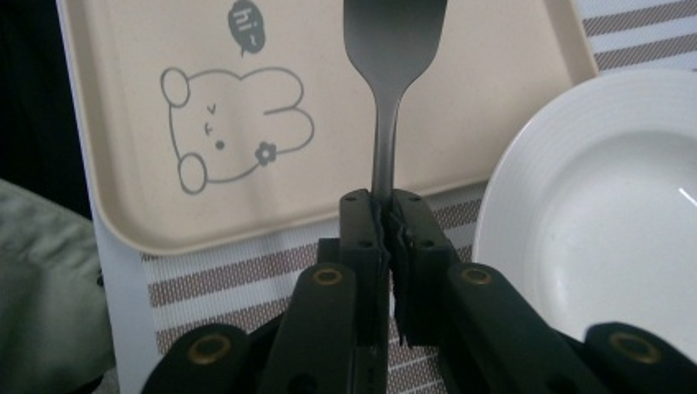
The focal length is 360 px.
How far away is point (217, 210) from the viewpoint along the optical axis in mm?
177

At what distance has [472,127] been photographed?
19.7 cm

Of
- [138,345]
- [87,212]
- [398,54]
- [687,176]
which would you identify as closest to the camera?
[398,54]

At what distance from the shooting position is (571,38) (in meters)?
0.202

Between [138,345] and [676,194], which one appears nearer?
[138,345]

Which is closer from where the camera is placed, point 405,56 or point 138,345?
point 405,56

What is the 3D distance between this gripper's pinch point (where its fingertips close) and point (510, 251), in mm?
84

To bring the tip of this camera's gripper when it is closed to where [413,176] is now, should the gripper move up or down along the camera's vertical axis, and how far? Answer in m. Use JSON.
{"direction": "up", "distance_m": 0.020}

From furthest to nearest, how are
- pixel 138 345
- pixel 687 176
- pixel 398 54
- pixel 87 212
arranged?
pixel 87 212, pixel 687 176, pixel 138 345, pixel 398 54

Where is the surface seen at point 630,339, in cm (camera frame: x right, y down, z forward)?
(4.6, 2.3, 5.7)

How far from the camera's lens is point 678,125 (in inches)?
7.02

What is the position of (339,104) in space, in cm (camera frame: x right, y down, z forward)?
(-0.4, -5.0, 19.2)

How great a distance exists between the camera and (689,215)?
197 mm

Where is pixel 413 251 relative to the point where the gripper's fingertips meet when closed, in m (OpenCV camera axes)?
(0.006, 0.004, -0.033)

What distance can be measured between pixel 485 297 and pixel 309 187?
12.8cm

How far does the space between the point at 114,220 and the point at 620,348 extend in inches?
7.40

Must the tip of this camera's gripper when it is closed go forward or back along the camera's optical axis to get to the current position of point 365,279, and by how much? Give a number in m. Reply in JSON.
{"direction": "back", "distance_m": 0.033}

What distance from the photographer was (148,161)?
6.98 inches

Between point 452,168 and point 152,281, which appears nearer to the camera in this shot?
point 152,281

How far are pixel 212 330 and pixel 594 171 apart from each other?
0.663ft

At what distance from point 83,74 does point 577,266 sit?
0.891 ft

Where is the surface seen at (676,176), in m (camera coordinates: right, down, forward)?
(0.180, -0.012, 0.194)

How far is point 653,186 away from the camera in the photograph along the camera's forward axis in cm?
19.5

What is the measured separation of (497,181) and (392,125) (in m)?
0.082

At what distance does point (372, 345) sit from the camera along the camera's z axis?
8.3 cm

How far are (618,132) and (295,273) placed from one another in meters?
0.176

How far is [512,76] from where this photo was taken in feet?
0.667
